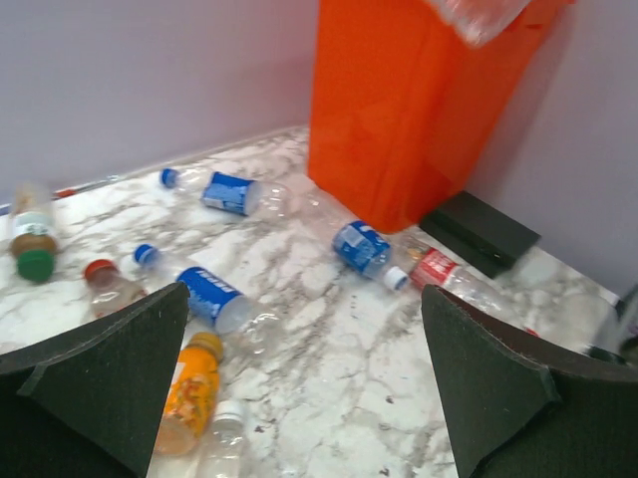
What distance separates pixel 386,80 from the camera? Report lengths in centimeters. Answer in JSON.
Answer: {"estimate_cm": 53.0}
Q: distance between pixel 492,69 and pixel 163,52? Report lengths in centimeters. Answer in JSON.
Answer: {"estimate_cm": 51.2}
Assess if pixel 163,52 is at a larger distance from the camera than pixel 492,69. Answer in JSON.
Answer: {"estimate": true}
